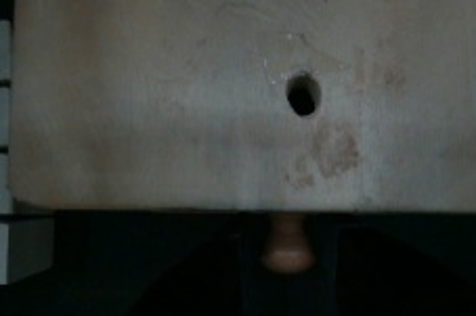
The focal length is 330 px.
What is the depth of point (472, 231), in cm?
19.7
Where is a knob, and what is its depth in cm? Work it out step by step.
Location: (279, 243)
Opposite edges: (267, 242), (309, 242)
Apparent size = 309 - 267 = 42 px
Real size ~ 1.7 cm
Depth = focal length * real size / apparent size = 330 * 1.7 / 42 = 13.4 cm
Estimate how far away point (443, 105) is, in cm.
8.7
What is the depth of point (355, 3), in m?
0.087
